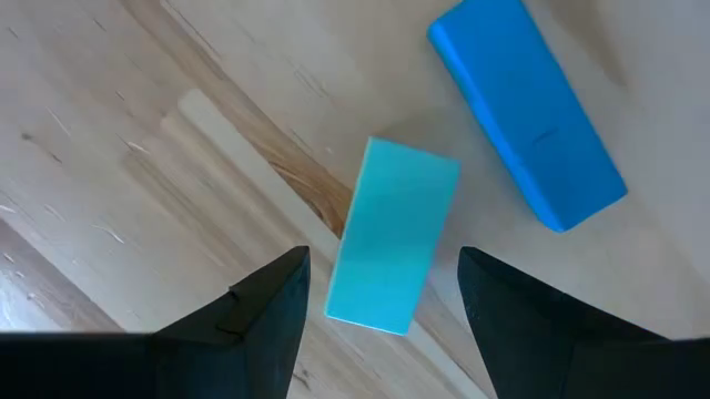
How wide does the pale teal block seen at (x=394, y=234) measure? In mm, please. I'd estimate 29 millimeters.
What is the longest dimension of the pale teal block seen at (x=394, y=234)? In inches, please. Roughly 2.3 inches at its longest.
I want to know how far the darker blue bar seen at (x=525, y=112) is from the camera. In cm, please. That's 10.3 centimeters.
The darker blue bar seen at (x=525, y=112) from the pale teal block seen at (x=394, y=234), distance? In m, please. About 0.052 meters.
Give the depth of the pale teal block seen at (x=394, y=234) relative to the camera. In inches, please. It's about 4.3 inches away.
